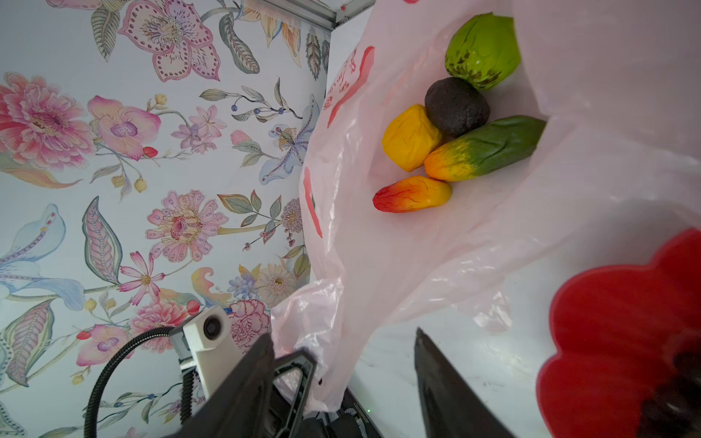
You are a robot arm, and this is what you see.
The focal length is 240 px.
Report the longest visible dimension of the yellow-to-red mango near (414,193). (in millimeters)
117 millimeters

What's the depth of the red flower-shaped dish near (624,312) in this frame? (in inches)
7.3 inches

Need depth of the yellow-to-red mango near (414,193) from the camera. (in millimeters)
322 millimeters

